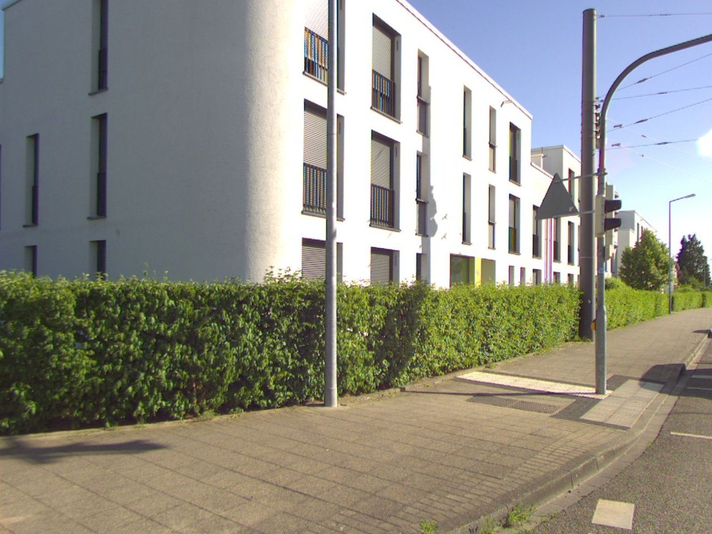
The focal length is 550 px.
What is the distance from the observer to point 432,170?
16.5m

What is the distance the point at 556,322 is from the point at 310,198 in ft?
24.6

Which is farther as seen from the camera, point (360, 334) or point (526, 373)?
point (526, 373)

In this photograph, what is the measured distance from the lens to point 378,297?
24.9ft

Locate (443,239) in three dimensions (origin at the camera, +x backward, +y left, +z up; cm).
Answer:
(-1706, -273, 83)

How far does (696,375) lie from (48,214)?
15.4 m

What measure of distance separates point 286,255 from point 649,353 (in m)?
9.06

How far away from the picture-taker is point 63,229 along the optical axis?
45.2 ft

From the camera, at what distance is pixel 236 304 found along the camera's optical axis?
20.4ft

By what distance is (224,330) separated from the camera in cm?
606

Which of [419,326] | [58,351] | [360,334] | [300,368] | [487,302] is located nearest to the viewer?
[58,351]

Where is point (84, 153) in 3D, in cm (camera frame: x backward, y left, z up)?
(-1337, 648, 260)

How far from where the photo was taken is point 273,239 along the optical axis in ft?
36.2

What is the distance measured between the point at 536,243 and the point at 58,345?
2320 cm

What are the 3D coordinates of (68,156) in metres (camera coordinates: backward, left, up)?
(-13.78, 7.05, 2.62)

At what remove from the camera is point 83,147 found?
44.0 ft

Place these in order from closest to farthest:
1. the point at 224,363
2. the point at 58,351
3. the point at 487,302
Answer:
the point at 58,351
the point at 224,363
the point at 487,302

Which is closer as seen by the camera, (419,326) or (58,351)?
(58,351)

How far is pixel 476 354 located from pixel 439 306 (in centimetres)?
223

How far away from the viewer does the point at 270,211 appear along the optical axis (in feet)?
36.1

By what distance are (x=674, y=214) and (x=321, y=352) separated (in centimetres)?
4225

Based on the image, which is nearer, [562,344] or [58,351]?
[58,351]

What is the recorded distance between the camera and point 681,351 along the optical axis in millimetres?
13798
